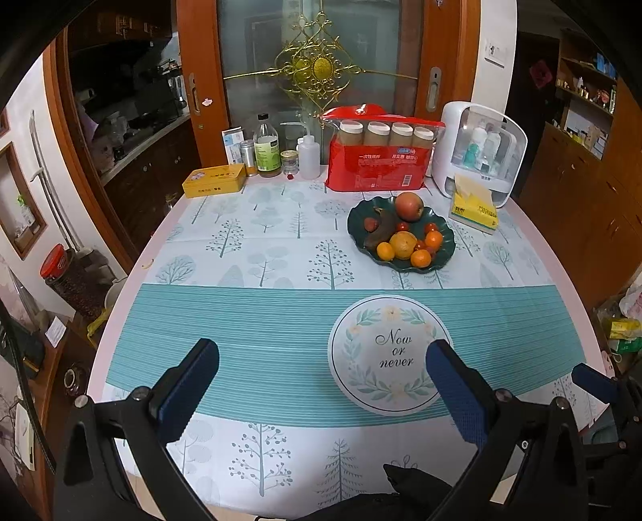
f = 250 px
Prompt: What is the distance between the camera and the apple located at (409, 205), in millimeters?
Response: 520 millimeters

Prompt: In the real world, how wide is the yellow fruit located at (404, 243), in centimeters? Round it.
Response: 5 centimeters

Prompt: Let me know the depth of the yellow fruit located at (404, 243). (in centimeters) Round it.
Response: 44 centimeters

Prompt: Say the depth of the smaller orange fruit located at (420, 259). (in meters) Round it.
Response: 0.42 meters

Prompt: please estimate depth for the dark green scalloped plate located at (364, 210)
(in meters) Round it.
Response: 0.56 meters

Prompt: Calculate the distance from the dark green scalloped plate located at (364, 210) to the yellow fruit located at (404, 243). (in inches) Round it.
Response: 6 inches

